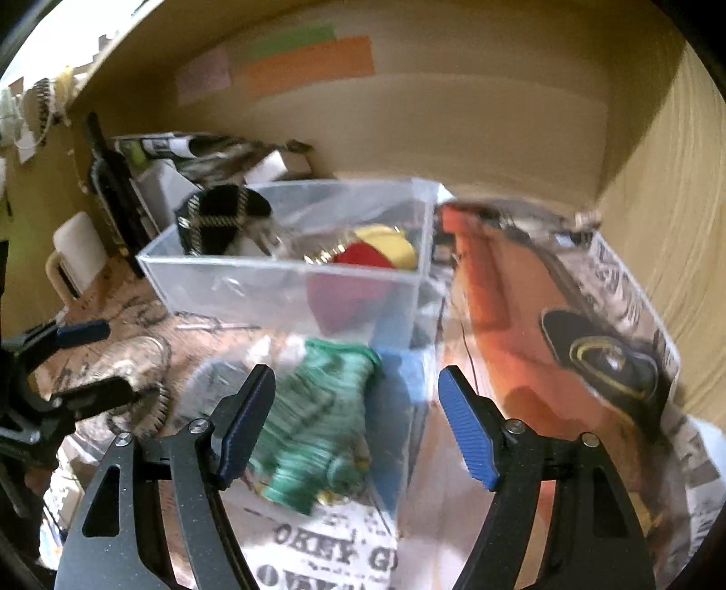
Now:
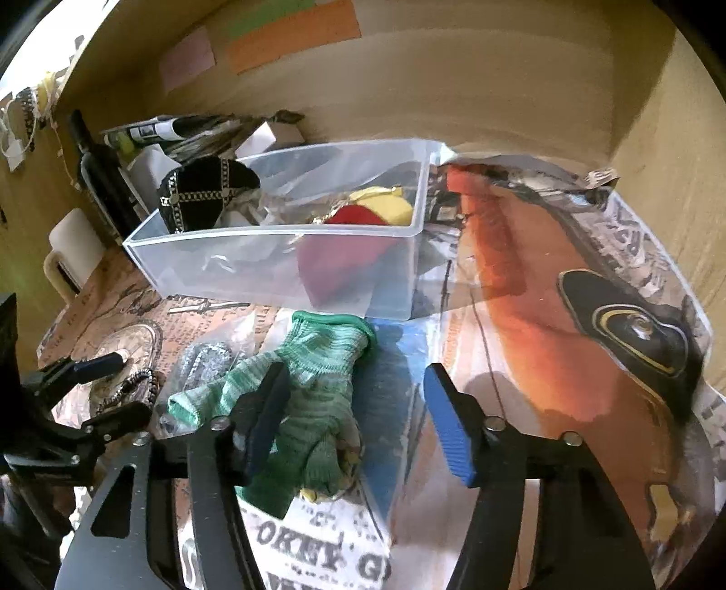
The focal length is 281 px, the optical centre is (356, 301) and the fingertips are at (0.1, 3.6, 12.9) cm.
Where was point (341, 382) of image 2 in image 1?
[354, 401]
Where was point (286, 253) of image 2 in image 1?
[296, 283]
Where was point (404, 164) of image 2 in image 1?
[405, 201]
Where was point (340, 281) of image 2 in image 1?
[347, 314]
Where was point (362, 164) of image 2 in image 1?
[367, 200]
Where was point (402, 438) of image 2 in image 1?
[403, 451]
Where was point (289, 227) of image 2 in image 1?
[303, 262]
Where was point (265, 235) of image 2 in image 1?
[279, 267]
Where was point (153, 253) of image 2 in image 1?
[165, 270]
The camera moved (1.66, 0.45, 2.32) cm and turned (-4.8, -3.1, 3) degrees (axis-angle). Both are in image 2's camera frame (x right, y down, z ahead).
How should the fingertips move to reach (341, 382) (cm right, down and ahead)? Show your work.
In image 1: (354, 401)
Lens distortion: small
Corrected for the turn = (354, 401) rotated by (4.8, 3.1, -3) degrees = (374, 375)
Disparity in x = 374 − 341 = 33 px
Pixels from centre = 374 − 356 = 18 px
Depth = (focal length × move right − pixels from centre × move ahead) ÷ disparity = (281 × 1.66 − 18 × 2.32) ÷ 33 = (466.46 − 41.76) ÷ 33 = 424.7 ÷ 33 = 12.9 cm
Right of the camera = (x − centre x) × depth ÷ focal length = (341 − 356) × 12.9 ÷ 281 = -0.7 cm
Down from the camera = (y − centre y) × depth ÷ focal length = (382 − 301) × 12.9 ÷ 281 = 3.7 cm
From the fingertips = (right, down, depth) − fingertips = (-0.7, 3.7, 12.9) − (0.1, 3.6, 12.9) = (-0.8, 0.1, 0.0) cm
Between the fingers? yes
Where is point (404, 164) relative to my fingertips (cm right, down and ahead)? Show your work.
In image 1: (405, 201)
Lens distortion: too large to triangulate
Estimated depth ≈ 26.8 cm
Right of the camera ≈ 5.0 cm
Down from the camera ≈ -14.4 cm
From the fingertips = (right, down, depth) − fingertips = (5.0, -14.4, 26.8) − (0.1, 3.6, 12.9) = (4.9, -18.0, 13.9) cm
Between the fingers? no
